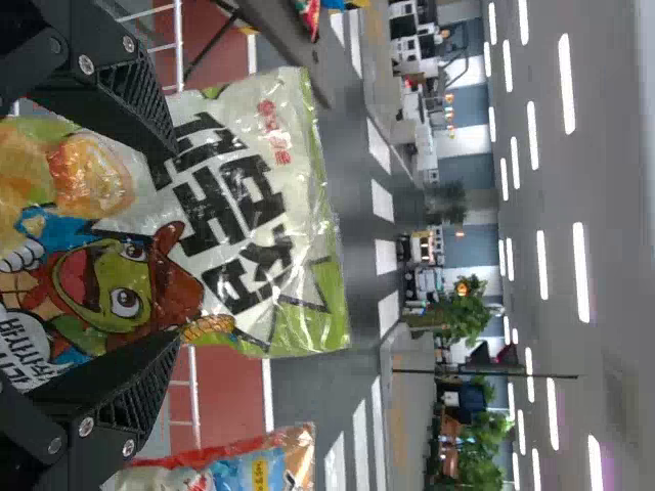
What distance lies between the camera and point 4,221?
170 millimetres

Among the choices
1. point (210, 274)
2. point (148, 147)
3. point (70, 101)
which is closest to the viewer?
point (70, 101)

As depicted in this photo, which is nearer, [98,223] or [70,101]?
[70,101]

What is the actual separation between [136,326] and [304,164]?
118 millimetres

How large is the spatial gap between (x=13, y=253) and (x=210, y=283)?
82 millimetres

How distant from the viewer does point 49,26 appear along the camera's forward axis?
0.093 m

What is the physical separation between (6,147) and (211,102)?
9.8cm

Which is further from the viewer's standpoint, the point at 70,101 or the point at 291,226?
the point at 291,226

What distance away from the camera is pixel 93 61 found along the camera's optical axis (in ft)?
0.350

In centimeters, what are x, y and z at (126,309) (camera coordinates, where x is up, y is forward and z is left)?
(-3.0, 18.0, 9.2)

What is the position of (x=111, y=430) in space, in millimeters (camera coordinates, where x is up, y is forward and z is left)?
(-50, 107, 59)

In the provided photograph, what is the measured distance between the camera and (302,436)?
23.2 cm

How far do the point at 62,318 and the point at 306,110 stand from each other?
16.5 cm

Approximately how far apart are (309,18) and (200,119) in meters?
1.241

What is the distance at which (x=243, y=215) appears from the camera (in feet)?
0.659

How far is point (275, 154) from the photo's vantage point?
217mm

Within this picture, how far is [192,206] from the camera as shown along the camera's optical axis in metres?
0.194

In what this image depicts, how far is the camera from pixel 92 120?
128 millimetres

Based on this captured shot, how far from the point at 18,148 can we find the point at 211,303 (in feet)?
0.367

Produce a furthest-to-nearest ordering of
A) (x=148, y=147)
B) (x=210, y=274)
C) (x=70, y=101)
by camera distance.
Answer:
(x=210, y=274)
(x=148, y=147)
(x=70, y=101)

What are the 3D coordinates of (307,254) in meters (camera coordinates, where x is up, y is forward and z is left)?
(-0.006, 0.221, 0.013)

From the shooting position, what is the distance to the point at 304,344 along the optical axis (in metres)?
0.222
